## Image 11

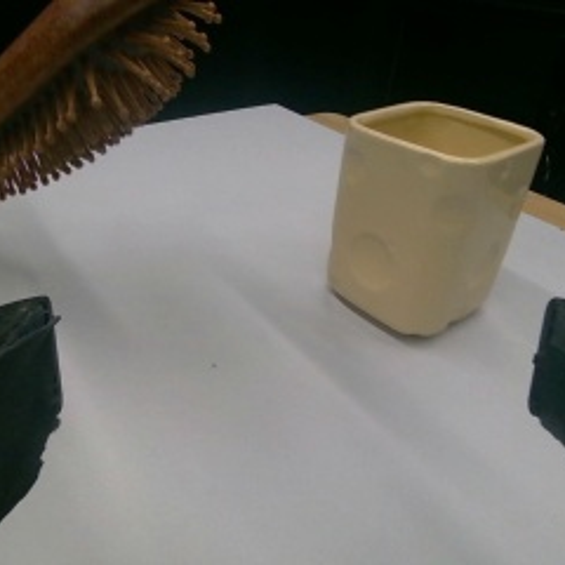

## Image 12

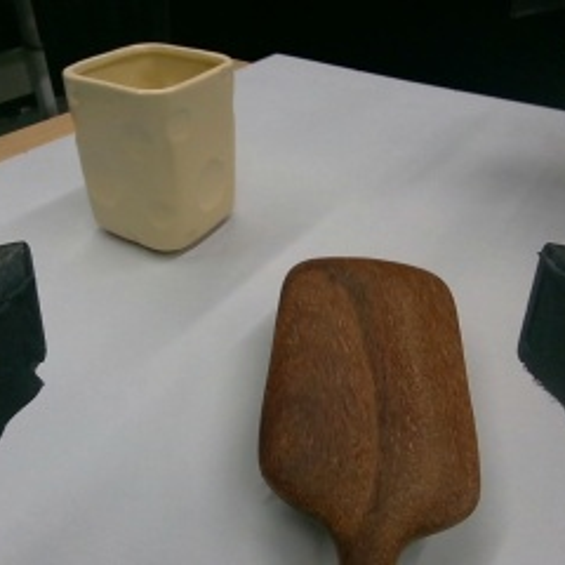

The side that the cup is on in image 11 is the right.
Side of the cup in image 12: left.
